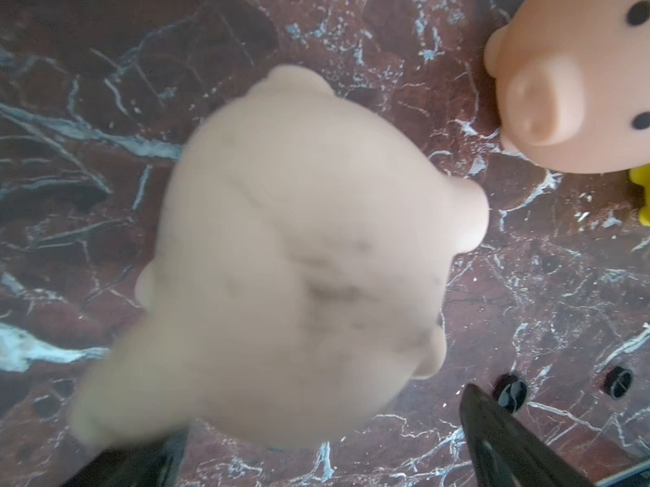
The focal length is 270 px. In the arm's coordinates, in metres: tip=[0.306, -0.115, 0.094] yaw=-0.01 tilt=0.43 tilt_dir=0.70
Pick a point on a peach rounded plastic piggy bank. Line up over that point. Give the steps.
Peach rounded plastic piggy bank: at (603, 70)
Where the gripper would land: (282, 306)
Offset right in the image ≈ 0.119 m
Offset up in the image ≈ 0.111 m
Image right, in the arm's axes = (cos(yaw), sin(yaw)) = (cos(-0.01), sin(-0.01)) = (1.000, -0.010)
Image up, in the arm's axes = (-sin(yaw), cos(yaw)) = (0.010, 1.000)
Move = offset right × image right + offset up × image up = 0.119 × (1.000, -0.010) + 0.111 × (0.010, 1.000) = (0.120, 0.110) m
Goal = tip + move = (0.306, -0.115) + (0.120, 0.110) = (0.426, -0.005) m
Distance to move = √(0.120² + 0.110²) = 0.163 m
Lined up already (within 0.02 m)? 0.163 ≥ 0.02, so no
